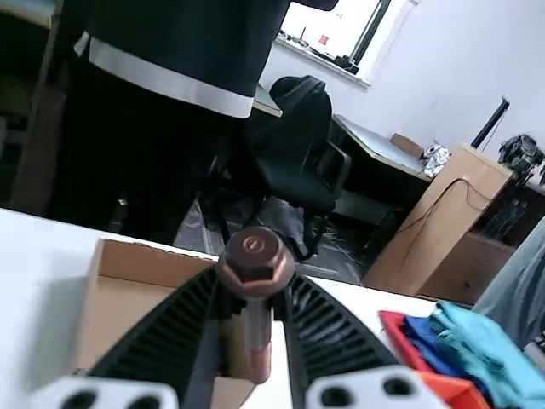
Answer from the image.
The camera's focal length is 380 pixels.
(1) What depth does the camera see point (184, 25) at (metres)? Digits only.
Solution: 0.66
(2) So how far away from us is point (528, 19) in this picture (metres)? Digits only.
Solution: 2.17
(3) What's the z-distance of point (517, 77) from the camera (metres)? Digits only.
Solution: 2.33
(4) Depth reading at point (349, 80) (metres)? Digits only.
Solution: 2.15
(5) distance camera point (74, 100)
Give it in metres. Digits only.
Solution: 0.79
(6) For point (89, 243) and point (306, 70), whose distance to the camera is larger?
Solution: point (306, 70)
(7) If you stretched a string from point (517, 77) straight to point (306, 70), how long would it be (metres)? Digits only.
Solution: 1.33
